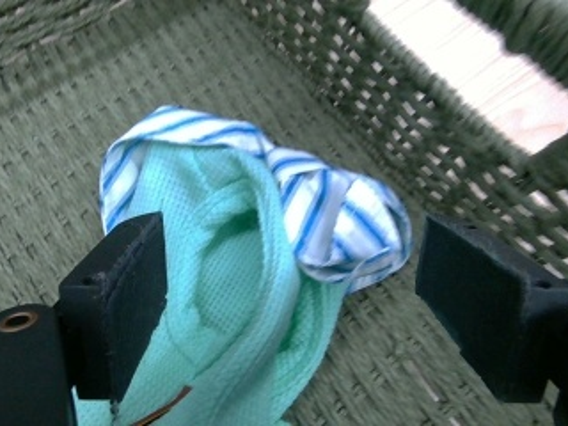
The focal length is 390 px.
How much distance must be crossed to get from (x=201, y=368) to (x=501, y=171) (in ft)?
0.456

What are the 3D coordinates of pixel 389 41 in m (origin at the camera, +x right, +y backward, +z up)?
(0.041, -0.152, 0.066)

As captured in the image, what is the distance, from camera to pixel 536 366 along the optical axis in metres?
0.072

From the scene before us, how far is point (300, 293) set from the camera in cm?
15.5

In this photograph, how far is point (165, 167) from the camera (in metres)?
0.171

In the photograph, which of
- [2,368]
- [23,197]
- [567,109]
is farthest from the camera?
[567,109]

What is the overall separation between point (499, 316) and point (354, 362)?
0.112 metres

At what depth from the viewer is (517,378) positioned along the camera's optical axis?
73 millimetres

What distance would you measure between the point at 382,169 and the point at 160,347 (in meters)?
0.141

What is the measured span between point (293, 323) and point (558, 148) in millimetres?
108

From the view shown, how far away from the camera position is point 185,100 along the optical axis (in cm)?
21.9

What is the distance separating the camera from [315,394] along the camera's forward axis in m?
0.172

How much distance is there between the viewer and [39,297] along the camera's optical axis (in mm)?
179

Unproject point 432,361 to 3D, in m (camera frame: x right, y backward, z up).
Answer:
(0.066, -0.177, -0.067)

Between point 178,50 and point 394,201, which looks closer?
point 394,201

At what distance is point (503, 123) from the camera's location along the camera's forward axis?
8.81 inches

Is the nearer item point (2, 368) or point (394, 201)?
point (2, 368)
